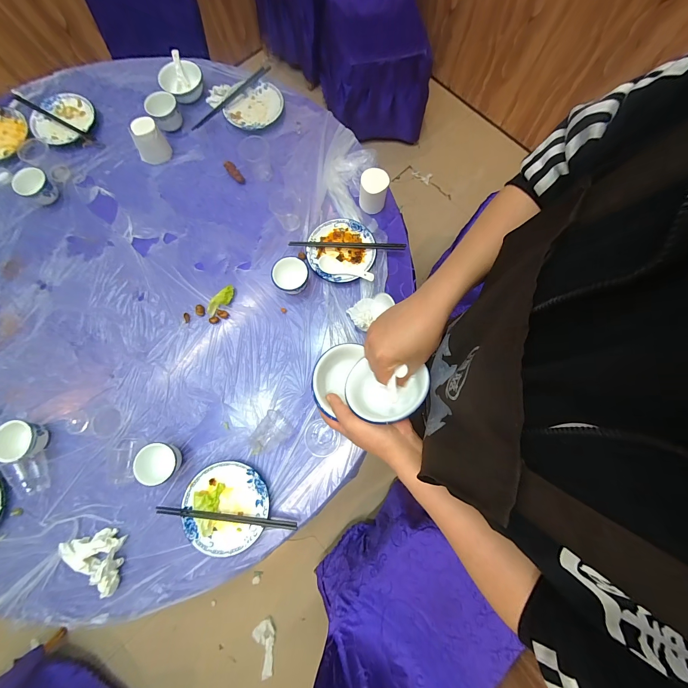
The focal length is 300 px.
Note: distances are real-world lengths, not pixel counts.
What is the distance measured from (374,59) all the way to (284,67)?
0.65 metres

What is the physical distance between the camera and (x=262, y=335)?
0.65 meters

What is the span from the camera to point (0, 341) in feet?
2.04

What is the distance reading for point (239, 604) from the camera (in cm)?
119.2

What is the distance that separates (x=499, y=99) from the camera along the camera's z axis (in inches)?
55.65

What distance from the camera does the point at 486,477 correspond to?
211 mm

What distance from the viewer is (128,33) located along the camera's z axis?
91.0 cm

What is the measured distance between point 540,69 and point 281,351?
5.461ft

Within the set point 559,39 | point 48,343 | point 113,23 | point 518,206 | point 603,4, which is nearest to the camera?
point 518,206

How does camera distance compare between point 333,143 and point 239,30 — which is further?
point 239,30

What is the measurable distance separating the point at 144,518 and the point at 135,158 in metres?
0.82

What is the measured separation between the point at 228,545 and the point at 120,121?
3.340ft

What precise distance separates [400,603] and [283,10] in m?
2.33

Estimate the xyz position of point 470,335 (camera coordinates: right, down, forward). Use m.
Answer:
(0.131, -0.009, 0.306)

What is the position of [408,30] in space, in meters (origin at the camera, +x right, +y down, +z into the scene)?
(0.281, -1.361, 1.286)

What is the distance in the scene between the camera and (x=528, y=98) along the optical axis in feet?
4.54

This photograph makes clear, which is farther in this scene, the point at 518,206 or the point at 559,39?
the point at 559,39

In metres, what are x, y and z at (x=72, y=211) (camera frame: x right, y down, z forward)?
(-0.636, -0.309, 0.693)

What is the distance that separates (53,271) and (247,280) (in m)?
0.43

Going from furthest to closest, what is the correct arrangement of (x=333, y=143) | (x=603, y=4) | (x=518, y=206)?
(x=603, y=4)
(x=333, y=143)
(x=518, y=206)

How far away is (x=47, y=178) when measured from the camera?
26.60 inches

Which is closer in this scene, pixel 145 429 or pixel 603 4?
pixel 145 429

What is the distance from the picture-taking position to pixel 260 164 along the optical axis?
0.73 metres
